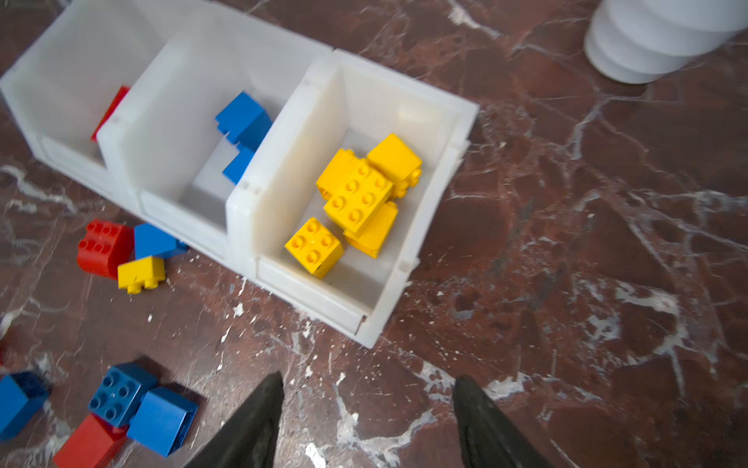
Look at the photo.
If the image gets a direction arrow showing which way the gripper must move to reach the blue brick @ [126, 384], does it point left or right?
left
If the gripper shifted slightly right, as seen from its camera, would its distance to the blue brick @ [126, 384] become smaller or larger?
larger
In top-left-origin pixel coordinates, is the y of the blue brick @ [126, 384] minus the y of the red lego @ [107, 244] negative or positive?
positive
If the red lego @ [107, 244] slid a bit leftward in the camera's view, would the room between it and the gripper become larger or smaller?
larger
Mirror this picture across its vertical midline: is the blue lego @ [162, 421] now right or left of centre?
right
